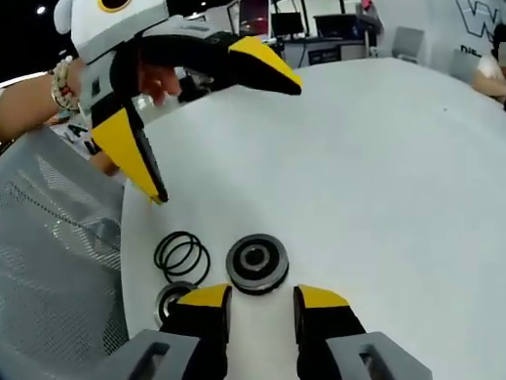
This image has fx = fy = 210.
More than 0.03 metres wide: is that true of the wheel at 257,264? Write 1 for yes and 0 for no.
1
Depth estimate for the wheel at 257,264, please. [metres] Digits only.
0.128
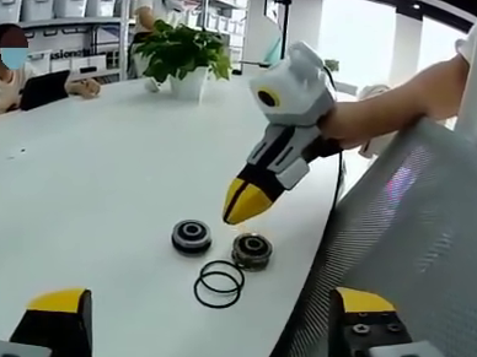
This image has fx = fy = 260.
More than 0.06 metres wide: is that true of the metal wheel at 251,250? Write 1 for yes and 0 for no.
0
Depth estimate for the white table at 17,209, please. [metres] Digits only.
0.293
